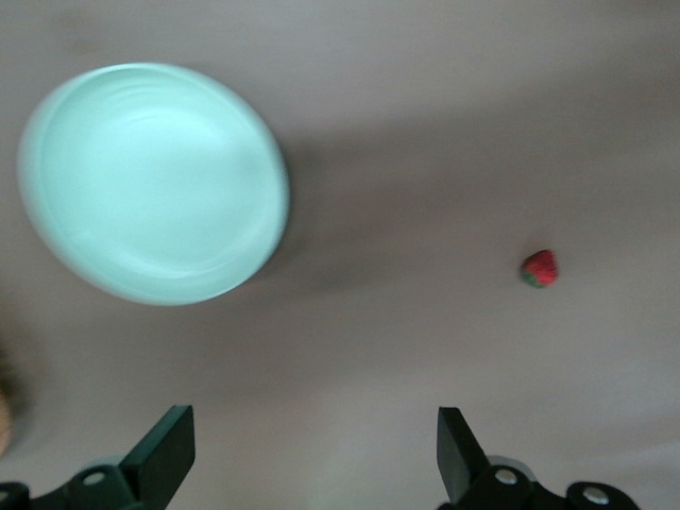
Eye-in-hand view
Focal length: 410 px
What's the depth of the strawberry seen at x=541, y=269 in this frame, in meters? 0.405
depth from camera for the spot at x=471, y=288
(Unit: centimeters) 42.7
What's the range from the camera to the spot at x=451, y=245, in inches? 16.0
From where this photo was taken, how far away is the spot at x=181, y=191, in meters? 0.355
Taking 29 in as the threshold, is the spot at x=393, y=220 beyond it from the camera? no
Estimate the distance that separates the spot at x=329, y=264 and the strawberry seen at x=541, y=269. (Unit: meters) 0.209
